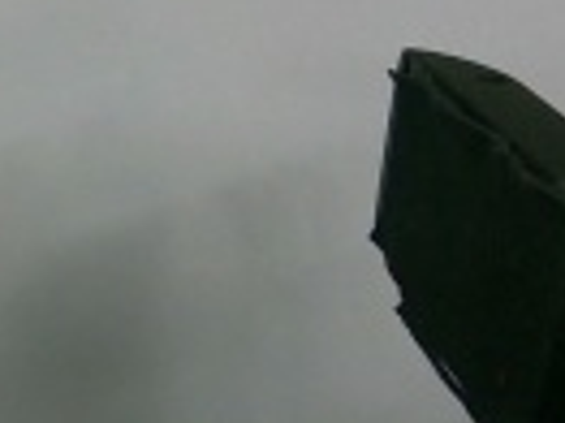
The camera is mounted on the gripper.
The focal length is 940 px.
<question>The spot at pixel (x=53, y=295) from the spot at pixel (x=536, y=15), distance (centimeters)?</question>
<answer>11.1 centimetres</answer>
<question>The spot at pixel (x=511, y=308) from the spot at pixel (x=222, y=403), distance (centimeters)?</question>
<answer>6.8 centimetres</answer>
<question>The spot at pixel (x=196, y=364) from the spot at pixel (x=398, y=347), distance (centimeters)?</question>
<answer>3.2 centimetres</answer>
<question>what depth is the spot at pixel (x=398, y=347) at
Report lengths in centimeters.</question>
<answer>15.7 centimetres</answer>
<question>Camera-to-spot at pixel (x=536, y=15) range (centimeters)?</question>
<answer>19.6 centimetres</answer>
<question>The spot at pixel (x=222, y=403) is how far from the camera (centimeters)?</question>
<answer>14.7 centimetres</answer>
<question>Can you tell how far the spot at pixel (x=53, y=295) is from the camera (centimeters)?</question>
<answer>15.0 centimetres</answer>
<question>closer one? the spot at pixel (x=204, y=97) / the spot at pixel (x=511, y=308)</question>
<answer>the spot at pixel (x=511, y=308)</answer>
